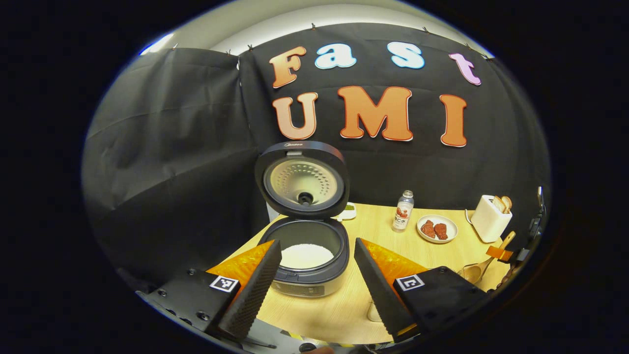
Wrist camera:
Query: Find the distance between the rice cooker at <305, 255> and the camera. No need to be exact.
Result: 441 mm
Query: Could you estimate how far the surface at <404, 121> is from the camera? No need to be exact.
Result: 614 mm
Query: How far does the camera sit from the surface at <400, 200>? No need to be exact.
Result: 523 mm
Query: between the surface at <263, 219> and the surface at <444, 140> which is further from camera
Result: the surface at <263, 219>
